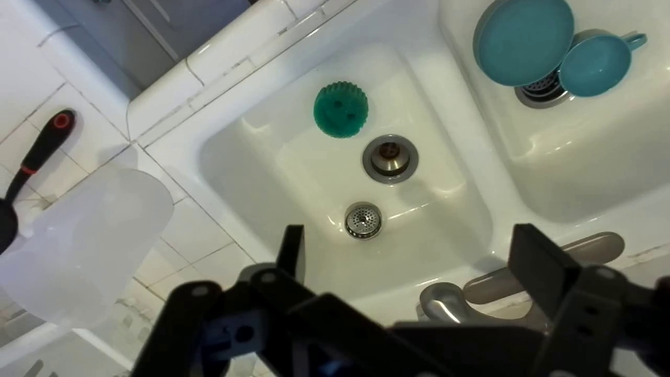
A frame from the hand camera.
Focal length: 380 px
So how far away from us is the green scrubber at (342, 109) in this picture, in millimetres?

approx. 690 millimetres

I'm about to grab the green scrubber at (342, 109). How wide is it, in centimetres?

approx. 10.0 centimetres

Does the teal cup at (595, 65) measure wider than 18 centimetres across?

no

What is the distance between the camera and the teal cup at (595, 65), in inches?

approx. 24.4 inches

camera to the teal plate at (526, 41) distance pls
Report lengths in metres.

approx. 0.610 metres

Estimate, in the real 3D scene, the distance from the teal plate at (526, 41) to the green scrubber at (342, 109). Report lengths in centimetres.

approx. 31.6 centimetres

